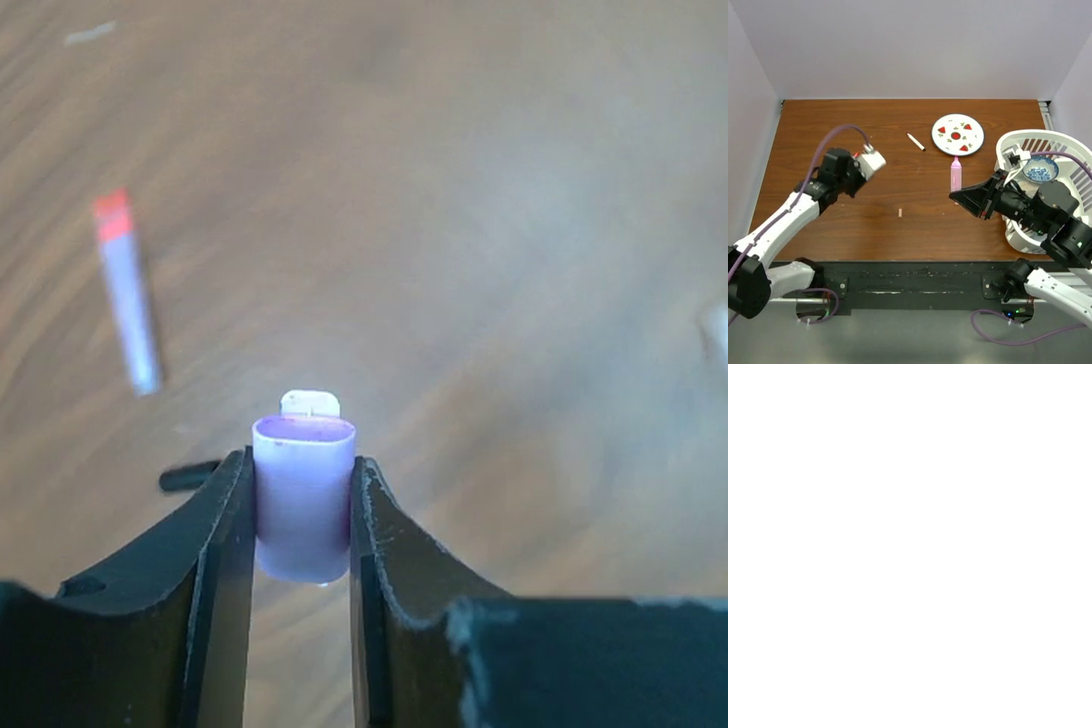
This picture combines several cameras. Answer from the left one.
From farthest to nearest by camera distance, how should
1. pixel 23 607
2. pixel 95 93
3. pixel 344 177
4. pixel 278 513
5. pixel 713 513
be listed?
pixel 95 93, pixel 344 177, pixel 713 513, pixel 278 513, pixel 23 607

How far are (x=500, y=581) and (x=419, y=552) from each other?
19.7cm

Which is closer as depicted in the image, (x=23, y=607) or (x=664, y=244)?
(x=23, y=607)

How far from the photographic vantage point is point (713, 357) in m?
0.246

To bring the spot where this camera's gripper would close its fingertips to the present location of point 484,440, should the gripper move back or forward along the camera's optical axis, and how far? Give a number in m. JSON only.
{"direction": "forward", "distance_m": 0.117}

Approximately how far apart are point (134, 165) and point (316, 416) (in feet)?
0.735

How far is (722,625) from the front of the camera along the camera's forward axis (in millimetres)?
33

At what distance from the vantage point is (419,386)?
270mm

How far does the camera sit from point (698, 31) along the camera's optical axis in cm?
24.8

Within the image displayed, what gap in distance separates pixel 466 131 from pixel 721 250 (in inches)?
4.62

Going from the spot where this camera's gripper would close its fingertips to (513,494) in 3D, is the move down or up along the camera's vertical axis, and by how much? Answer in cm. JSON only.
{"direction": "down", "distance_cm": 3.1}

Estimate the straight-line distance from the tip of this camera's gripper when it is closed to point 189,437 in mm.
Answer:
163

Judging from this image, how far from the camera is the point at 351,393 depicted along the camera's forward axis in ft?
0.908

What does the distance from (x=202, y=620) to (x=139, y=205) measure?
270 millimetres

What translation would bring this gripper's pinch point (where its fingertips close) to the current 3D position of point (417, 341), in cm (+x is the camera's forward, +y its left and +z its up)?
(12.3, -3.9, 3.6)

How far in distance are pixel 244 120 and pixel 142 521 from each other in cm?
20.9

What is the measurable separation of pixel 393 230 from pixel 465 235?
0.106 ft

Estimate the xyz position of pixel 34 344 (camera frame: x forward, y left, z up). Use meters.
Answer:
(0.313, 0.180, 0.010)

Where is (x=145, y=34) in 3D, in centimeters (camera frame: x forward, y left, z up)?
(30.1, 11.4, 17.1)

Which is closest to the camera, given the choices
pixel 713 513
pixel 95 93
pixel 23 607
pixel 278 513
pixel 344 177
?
pixel 23 607

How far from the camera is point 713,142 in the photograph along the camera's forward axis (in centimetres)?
24.7

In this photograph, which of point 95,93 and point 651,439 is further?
point 95,93

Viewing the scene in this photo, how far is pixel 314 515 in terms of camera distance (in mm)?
127

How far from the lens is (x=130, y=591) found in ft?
0.216

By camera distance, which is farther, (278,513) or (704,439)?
(704,439)

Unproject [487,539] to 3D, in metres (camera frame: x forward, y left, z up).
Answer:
(0.263, -0.054, -0.078)

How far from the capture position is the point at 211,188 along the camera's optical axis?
0.292m
